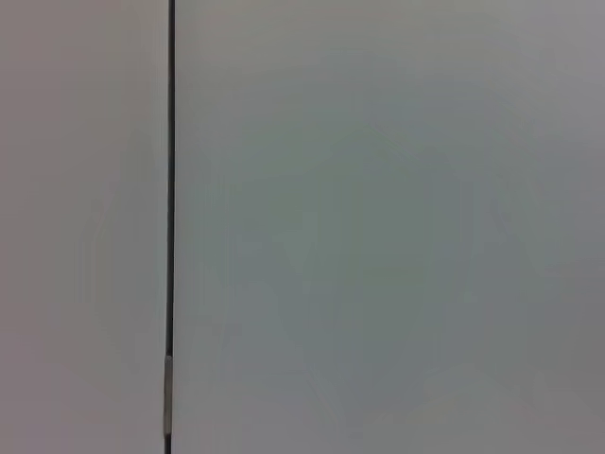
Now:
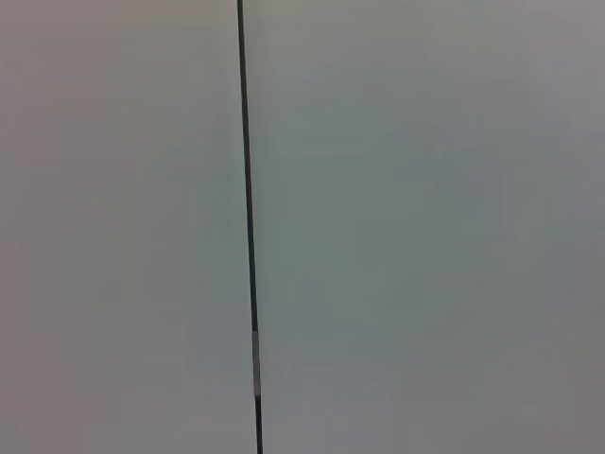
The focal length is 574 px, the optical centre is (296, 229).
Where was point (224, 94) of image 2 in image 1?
[147, 71]
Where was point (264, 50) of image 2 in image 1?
[197, 24]
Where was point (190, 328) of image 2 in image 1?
[88, 349]
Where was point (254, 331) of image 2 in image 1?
[168, 355]
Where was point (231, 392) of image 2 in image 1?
[134, 429]
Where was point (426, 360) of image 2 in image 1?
[369, 396]
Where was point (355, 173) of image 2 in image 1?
[298, 174]
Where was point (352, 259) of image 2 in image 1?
[288, 274]
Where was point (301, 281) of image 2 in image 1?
[227, 297]
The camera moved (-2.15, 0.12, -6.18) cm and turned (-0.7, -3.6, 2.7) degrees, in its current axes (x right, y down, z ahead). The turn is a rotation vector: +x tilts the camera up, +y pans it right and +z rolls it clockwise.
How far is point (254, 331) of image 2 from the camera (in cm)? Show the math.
Same point in image 1: (168, 355)
Lens distortion: small
Corrected for the turn = (168, 355) rotated by (0.7, 3.6, -2.7) degrees = (211, 351)
Parallax in x = 211 − 254 = -43 px
Pixels from centre = 211 − 296 = -85 px
Depth = (focal length × move right − pixels from centre × move ahead) / parallax = (574 × (-2.15) − (-85) × (-6.18)) / (-43) = (-1234.1 − 525.3) / (-43) = -1759.4 / (-43) = 40.9 cm
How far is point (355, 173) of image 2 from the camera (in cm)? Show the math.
Same point in image 1: (298, 174)
Lens distortion: small
Corrected for the turn = (298, 174) rotated by (0.7, 3.6, -2.7) degrees = (331, 166)
Parallax in x = 331 − 355 = -24 px
Pixels from centre = 331 − 296 = 35 px
Depth = (focal length × move right − pixels from centre × move ahead) / parallax = (574 × (-2.15) − 35 × (-6.18)) / (-24) = (-1234.1 − (-216.3)) / (-24) = -1017.8 / (-24) = 42.4 cm
